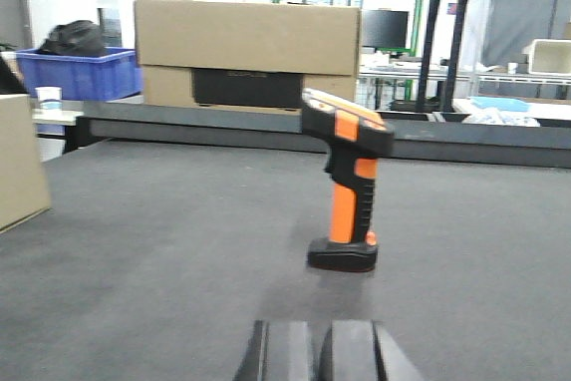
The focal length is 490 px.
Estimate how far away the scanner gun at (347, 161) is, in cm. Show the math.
Actual size ≈ 17.0 cm
Endpoints: (347, 101), (347, 270)
Size in the image = 270 - 101 = 169 px
Distance = focal length · actual size / size in the image = 490 · 17.0 / 169 = 49.3 cm
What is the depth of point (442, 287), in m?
0.496
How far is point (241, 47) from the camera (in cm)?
102.1
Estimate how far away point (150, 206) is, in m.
0.704
